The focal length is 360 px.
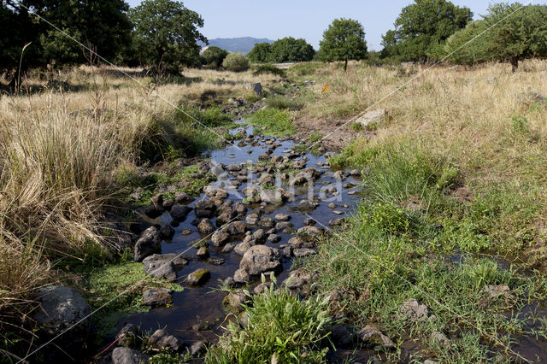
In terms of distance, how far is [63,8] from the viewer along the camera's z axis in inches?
632

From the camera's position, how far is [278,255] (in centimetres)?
412

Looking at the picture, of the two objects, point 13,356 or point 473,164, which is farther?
point 473,164

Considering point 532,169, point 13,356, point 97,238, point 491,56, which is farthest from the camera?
point 491,56

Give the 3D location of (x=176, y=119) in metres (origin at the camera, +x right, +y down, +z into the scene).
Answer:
(-2.79, -1.81, 10.21)

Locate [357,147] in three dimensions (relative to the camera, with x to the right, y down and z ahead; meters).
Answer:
(1.88, -0.77, 7.91)

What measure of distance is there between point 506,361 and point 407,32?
1585 inches

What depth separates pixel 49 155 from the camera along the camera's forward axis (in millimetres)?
4344

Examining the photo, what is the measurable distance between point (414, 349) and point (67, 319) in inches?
109

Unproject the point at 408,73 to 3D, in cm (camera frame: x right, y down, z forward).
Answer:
(508, -411, 1339)

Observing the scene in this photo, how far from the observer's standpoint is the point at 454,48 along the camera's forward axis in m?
20.2

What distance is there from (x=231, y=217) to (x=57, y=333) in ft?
9.39

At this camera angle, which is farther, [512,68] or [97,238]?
[512,68]

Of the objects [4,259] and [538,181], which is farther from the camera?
[538,181]

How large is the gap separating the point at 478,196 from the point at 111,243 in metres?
4.79

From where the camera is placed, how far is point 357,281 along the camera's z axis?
3.54m

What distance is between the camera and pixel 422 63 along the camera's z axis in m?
19.4

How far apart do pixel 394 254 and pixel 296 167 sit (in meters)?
4.21

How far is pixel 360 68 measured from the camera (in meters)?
16.5

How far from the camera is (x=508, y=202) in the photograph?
4.48m

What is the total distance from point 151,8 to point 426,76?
20966mm

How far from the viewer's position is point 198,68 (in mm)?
39812

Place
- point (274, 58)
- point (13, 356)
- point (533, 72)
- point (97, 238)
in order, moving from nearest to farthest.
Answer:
point (13, 356) < point (97, 238) < point (533, 72) < point (274, 58)
